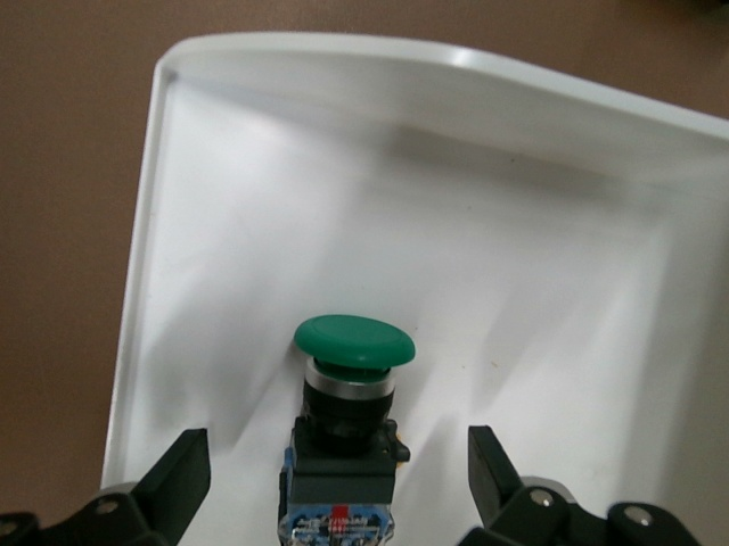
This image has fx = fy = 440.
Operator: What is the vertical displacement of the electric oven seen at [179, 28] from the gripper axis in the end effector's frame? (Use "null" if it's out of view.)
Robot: null
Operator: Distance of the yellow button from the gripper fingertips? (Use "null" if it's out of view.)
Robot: null
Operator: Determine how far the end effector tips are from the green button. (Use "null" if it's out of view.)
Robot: Approx. 4.9 cm.
